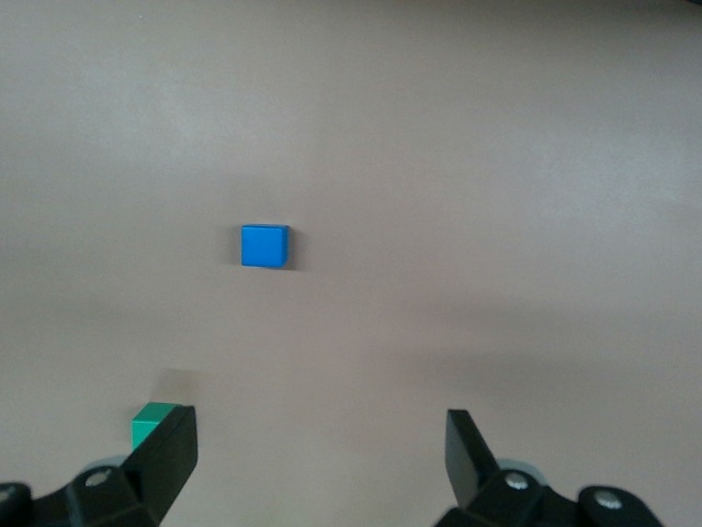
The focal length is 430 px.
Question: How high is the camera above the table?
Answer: 22.2 inches

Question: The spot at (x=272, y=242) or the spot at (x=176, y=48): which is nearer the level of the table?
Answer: the spot at (x=176, y=48)

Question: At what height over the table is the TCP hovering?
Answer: 16.2 inches

